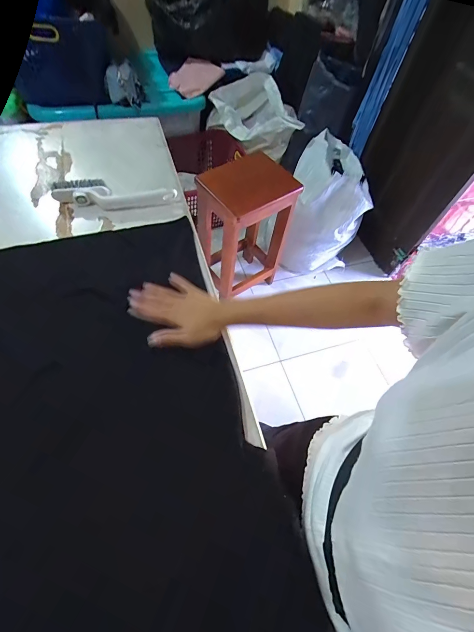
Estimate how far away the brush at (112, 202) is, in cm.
57.0
